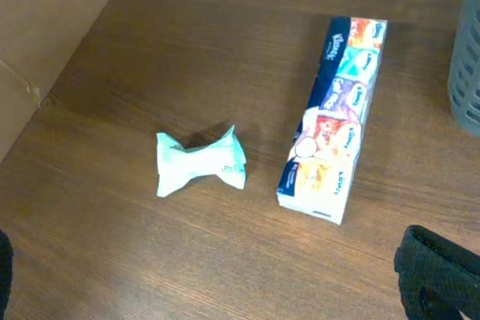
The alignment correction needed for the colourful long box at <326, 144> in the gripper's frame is 12.5 cm right and 14.3 cm down.
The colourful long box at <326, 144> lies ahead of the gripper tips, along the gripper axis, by 29.7 cm.
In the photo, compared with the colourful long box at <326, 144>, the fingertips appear lower.
